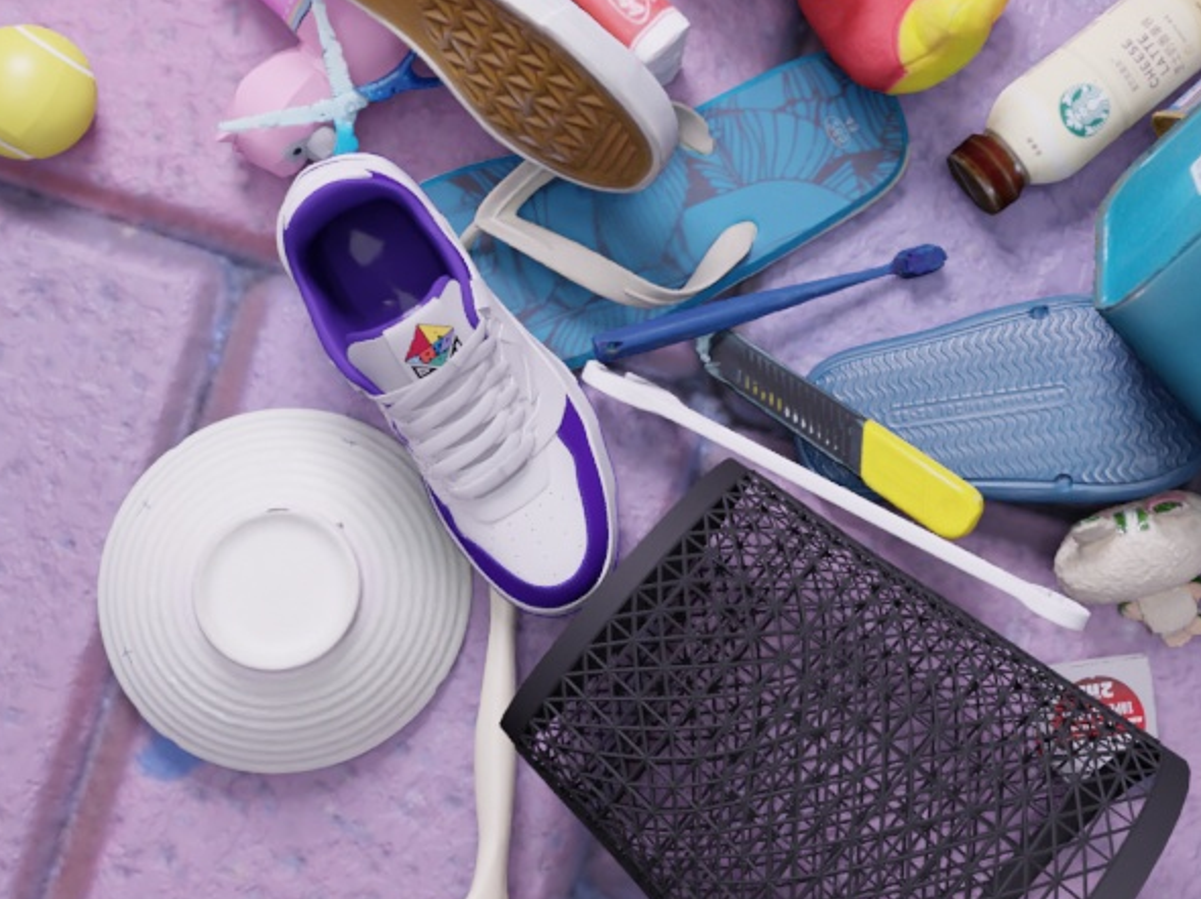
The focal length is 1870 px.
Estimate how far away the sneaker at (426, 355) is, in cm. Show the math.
Edges: (309, 167), (599, 586)
Actual size parallel to the image plane: about 23.2 cm
Apparent size = sqrt((599 - 309)^2 + (586 - 167)^2) = 510 px
Distance = focal length * actual size / apparent size = 1870 * 23.2 / 510 = 85.1 cm
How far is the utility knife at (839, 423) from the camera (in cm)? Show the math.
Edges: (699, 343), (975, 526)
Actual size parallel to the image plane: about 16.2 cm
Apparent size = sqrt((975 - 699)^2 + (526 - 343)^2) = 331 px
Distance = focal length * actual size / apparent size = 1870 * 16.2 / 331 = 91.5 cm
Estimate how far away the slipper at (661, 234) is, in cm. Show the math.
Edges: (495, 293), (891, 96)
Actual size parallel to the image plane: about 22.0 cm
Apparent size = sqrt((891 - 495)^2 + (293 - 96)^2) = 442 px
Distance = focal length * actual size / apparent size = 1870 * 22.0 / 442 = 93.1 cm
